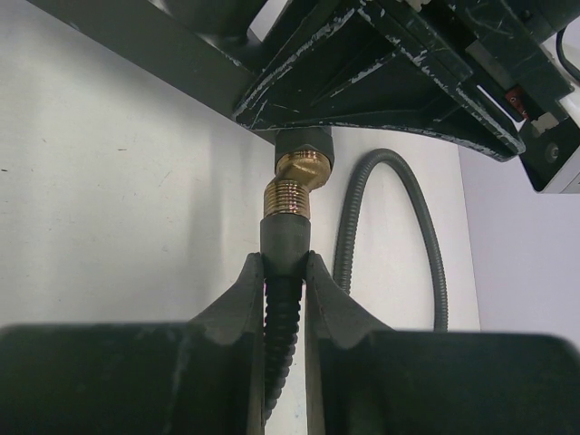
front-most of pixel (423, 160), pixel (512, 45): pixel (512, 45)
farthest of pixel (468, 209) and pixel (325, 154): pixel (468, 209)
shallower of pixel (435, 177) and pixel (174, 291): pixel (174, 291)
